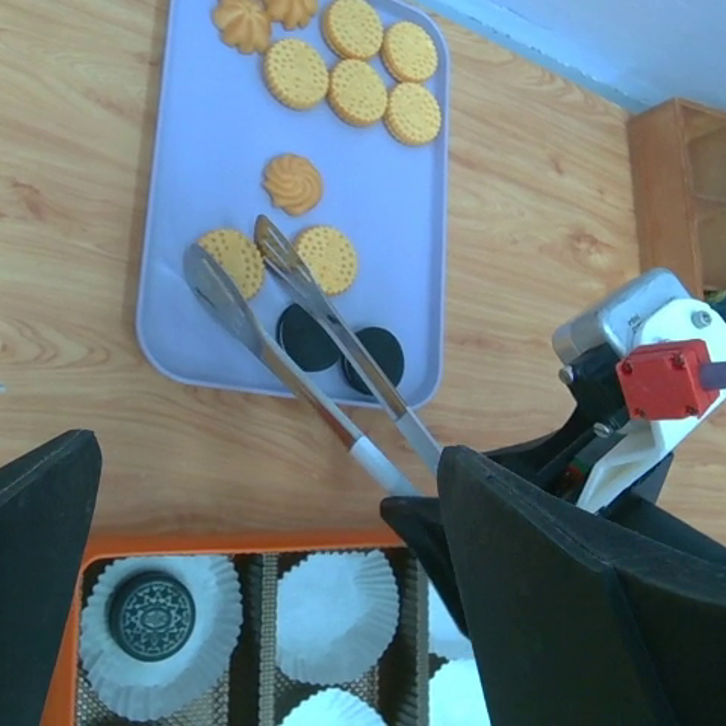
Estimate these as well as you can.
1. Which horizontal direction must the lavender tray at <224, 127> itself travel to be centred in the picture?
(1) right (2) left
1
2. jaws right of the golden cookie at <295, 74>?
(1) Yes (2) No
2
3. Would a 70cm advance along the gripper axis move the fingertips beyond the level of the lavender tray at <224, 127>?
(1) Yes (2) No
1
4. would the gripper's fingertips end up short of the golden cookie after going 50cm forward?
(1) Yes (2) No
2
